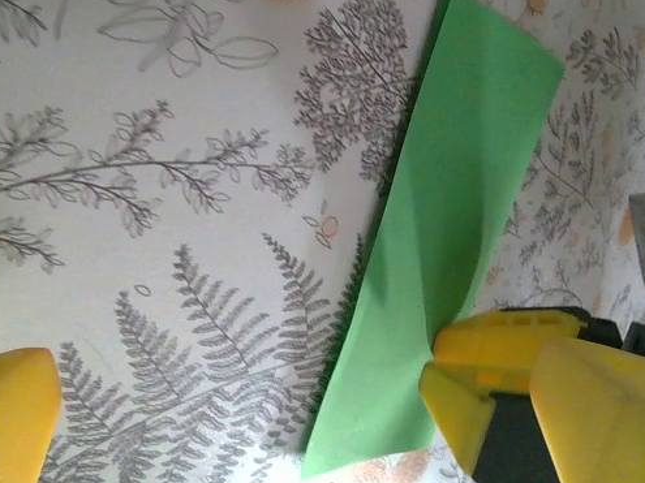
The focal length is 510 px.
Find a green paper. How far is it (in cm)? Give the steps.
Location: (490, 83)
Endpoints: (368, 459), (510, 22)
Size in pixels = sqrt((510 - 368)^2 + (459 - 22)^2) = 459 px
Actual size ≈ 20.3 cm
Depth = focal length * actual size / size in pixels = 510 * 20.3 / 459 = 22.6 cm
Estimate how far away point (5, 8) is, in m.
0.102
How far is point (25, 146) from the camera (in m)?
0.110
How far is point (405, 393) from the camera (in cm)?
23.4
